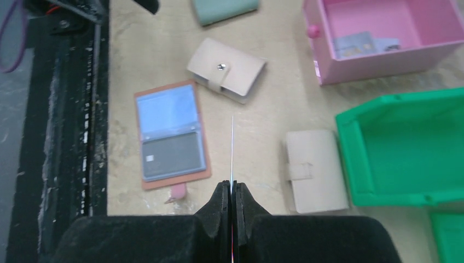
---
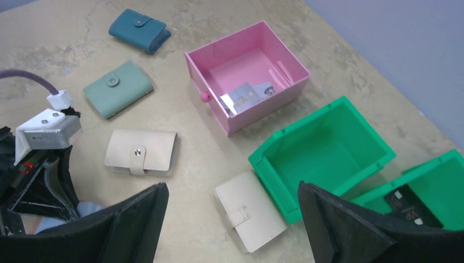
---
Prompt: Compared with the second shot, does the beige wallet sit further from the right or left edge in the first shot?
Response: left

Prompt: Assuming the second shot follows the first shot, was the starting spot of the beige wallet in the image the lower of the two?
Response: no

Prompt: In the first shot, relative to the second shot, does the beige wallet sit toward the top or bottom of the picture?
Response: top

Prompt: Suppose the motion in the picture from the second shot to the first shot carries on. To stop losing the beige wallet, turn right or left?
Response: right

